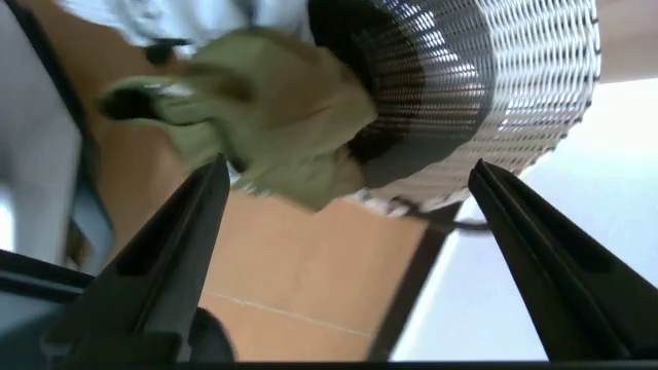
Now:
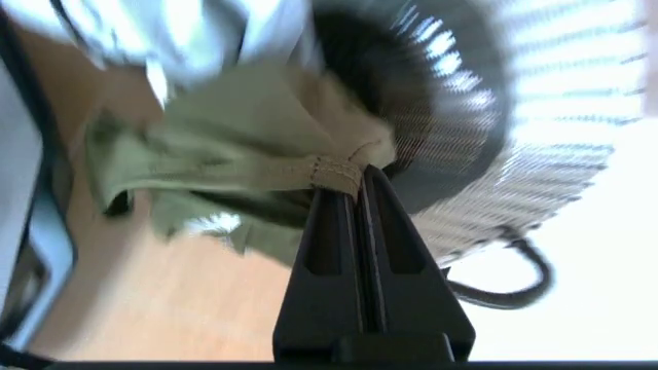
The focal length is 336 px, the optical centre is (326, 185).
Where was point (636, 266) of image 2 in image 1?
[618, 215]
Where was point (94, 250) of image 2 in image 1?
[119, 236]
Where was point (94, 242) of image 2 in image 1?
[119, 229]
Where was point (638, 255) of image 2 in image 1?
[619, 205]
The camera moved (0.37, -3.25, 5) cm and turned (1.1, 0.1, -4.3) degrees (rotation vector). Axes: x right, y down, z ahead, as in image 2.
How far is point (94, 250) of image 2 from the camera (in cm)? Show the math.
Match in image 1: (119, 236)
Lens distortion: small
Without the rotation = (119, 236) rotated by (-1.1, -0.1, 4.3) degrees = (114, 227)
Disparity in y = 227 − 250 = -23 px
Pixels from centre = 227 − 185 = 42 px
Depth = (focal length × move down − pixels from centre × move ahead) ÷ disparity = (336 × (-3.25) − 42 × 5) ÷ (-23) = (-1092 − 210) ÷ (-23) = -1302 ÷ (-23) = 56.6 cm
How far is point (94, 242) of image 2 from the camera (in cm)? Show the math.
Match in image 1: (119, 229)
Lens distortion: small
Without the rotation = (119, 229) rotated by (-1.1, -0.1, 4.3) degrees = (115, 220)
Disparity in y = 220 − 242 = -22 px
Pixels from centre = 220 − 185 = 35 px
Depth = (focal length × move down − pixels from centre × move ahead) ÷ disparity = (336 × (-3.25) − 35 × 5) ÷ (-22) = (-1092 − 175) ÷ (-22) = -1267 ÷ (-22) = 57.6 cm
